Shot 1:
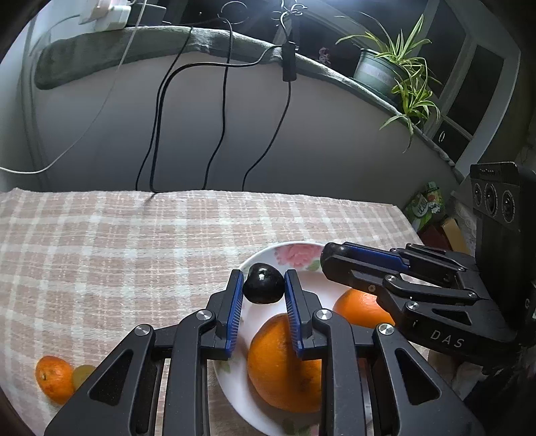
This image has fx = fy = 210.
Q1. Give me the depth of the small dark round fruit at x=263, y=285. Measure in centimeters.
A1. 10.9

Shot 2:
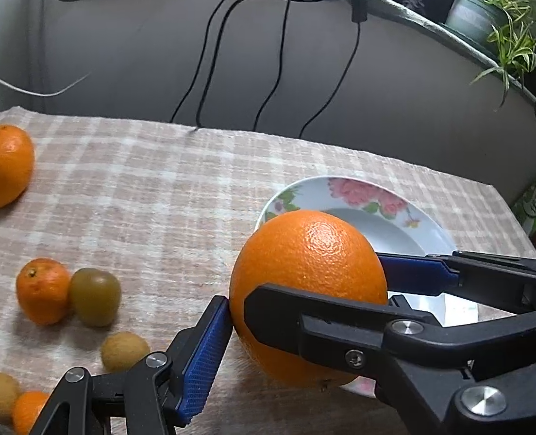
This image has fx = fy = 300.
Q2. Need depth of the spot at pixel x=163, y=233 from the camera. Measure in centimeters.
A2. 20.4

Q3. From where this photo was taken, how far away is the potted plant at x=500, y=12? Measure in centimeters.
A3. 31.1

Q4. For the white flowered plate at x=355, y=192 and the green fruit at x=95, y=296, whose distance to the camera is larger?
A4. white flowered plate

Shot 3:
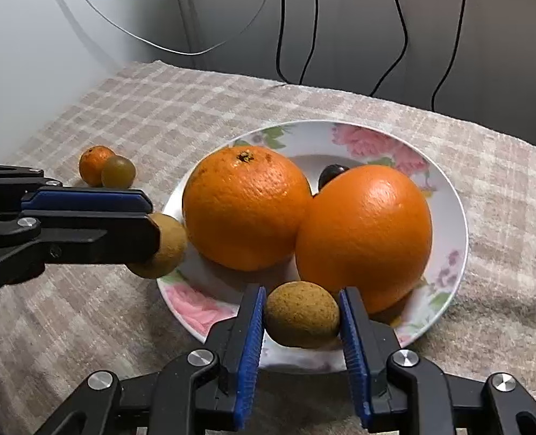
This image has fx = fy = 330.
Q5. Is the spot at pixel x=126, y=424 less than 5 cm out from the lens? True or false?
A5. False

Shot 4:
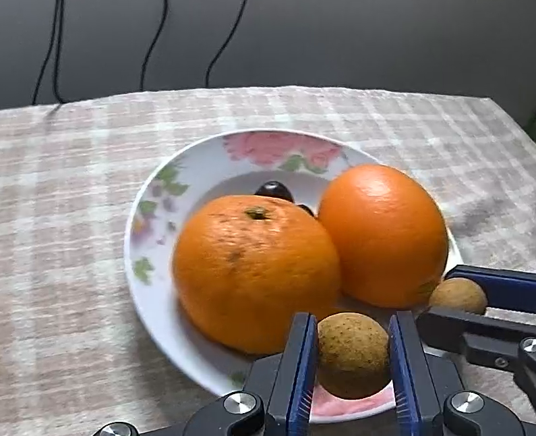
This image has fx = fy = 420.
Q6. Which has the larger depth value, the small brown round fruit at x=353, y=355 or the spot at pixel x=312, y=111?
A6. spot at pixel x=312, y=111

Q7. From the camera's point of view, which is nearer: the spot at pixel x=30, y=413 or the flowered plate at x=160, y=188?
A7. spot at pixel x=30, y=413

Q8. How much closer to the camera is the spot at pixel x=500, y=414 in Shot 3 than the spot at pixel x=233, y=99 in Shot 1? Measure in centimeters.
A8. 23.4

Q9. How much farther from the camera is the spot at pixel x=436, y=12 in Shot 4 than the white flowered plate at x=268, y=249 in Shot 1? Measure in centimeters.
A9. 31.9

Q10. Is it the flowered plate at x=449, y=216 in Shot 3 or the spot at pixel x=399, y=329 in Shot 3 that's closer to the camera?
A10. spot at pixel x=399, y=329 in Shot 3

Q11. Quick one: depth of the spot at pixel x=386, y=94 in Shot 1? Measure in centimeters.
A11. 35.8

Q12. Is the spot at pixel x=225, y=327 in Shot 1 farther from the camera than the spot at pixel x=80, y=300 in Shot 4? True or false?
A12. False

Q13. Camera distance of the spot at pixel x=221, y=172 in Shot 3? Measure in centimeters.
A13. 16.6

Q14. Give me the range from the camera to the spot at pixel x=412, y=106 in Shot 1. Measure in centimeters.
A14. 25.4

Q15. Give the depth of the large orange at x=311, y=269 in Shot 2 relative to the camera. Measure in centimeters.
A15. 10.1

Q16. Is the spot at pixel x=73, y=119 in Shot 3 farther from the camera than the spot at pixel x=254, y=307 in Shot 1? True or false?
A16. True

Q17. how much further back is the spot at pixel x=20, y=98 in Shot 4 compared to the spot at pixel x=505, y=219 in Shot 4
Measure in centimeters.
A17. 10.0

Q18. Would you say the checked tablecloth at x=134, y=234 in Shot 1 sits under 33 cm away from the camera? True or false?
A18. True

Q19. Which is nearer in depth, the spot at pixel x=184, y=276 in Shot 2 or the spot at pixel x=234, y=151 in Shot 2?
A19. spot at pixel x=184, y=276 in Shot 2

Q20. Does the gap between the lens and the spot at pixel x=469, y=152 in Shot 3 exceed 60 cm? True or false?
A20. False

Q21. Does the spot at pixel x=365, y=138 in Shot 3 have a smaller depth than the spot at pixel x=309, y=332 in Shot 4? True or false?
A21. False

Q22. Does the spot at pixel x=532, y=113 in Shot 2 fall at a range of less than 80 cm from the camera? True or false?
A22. True

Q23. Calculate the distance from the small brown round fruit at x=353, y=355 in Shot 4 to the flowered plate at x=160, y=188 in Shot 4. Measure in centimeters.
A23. 13.9

